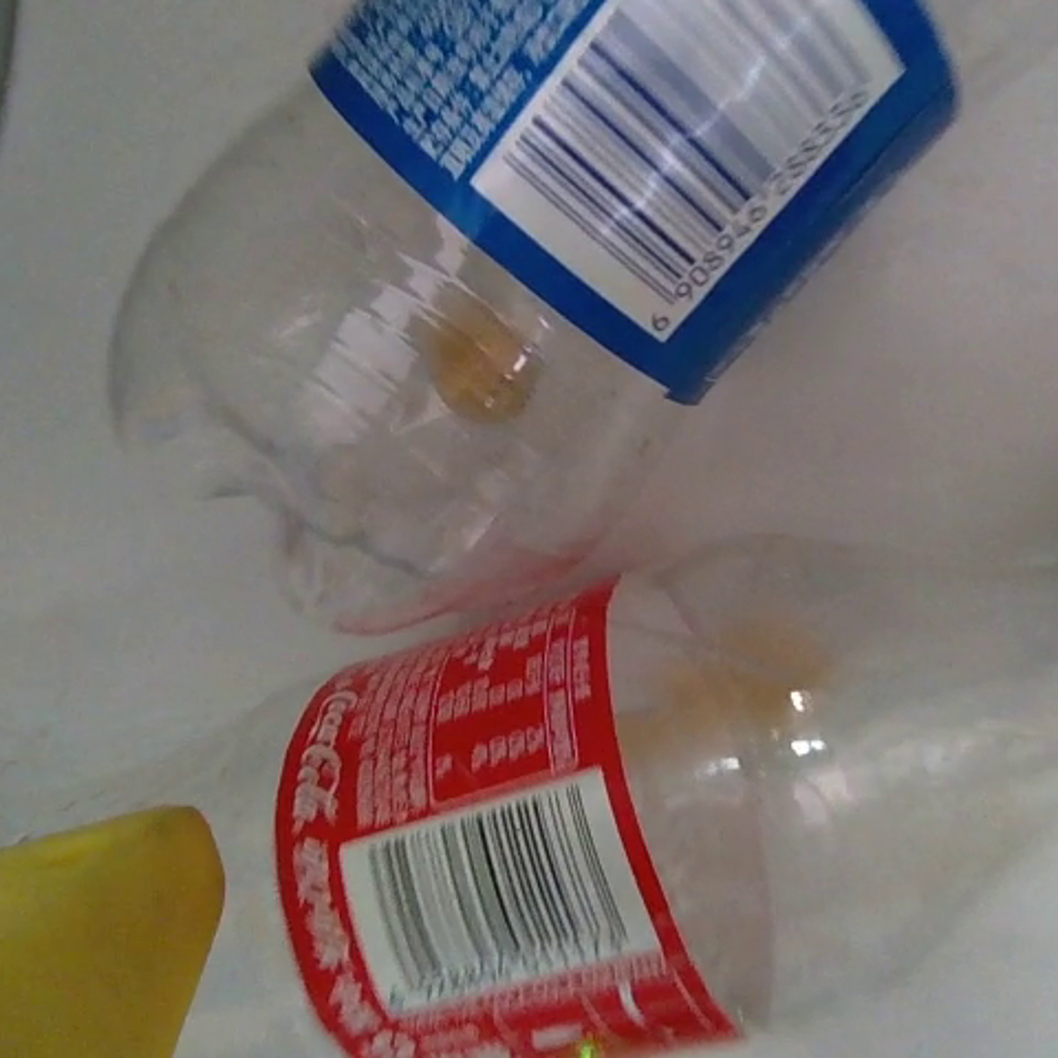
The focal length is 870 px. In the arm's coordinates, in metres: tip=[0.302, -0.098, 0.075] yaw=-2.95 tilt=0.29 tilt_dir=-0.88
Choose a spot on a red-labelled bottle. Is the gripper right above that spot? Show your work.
Red-labelled bottle: pixel (569, 860)
Going straight down, the gripper lands at: (650, 850)
Offset right in the picture ≈ -0.008 m
Offset up in the picture ≈ 0.001 m
Picture right, in the arm's axes = (cos(yaw), sin(yaw)) = (cos(-2.95), sin(-2.95)) = (-0.982, -0.190)
Picture up, in the arm's axes = (-sin(yaw), cos(yaw)) = (0.190, -0.982)
Move = offset right × picture right + offset up × picture up = -0.008 × (-0.982, -0.190) + 0.001 × (0.190, -0.982) = (0.008, 0.001) m
Goal = tip + move = (0.302, -0.098) + (0.008, 0.001) = (0.310, -0.097) m
Distance to move = √(0.008² + 0.001²) = 0.008 m
Lined up (within 0.02 m)? 0.008 < 0.02, so yes
